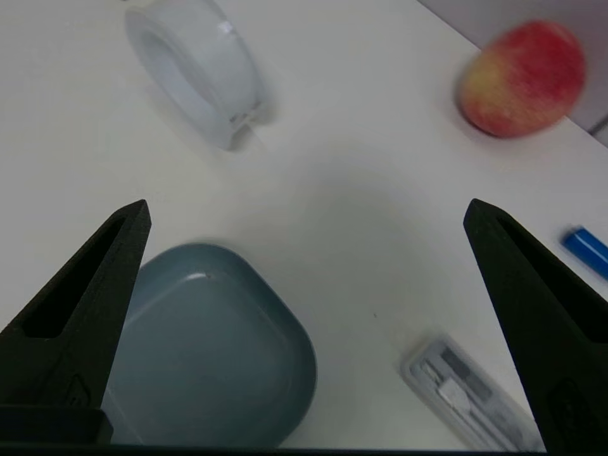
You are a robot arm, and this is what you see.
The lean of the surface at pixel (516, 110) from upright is 23°.
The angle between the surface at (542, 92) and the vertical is 43°.
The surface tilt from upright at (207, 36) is 57°.
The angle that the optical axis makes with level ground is 67°.
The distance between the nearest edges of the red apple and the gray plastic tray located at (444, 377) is 156 mm.
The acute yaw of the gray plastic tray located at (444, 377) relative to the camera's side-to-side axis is 45°.
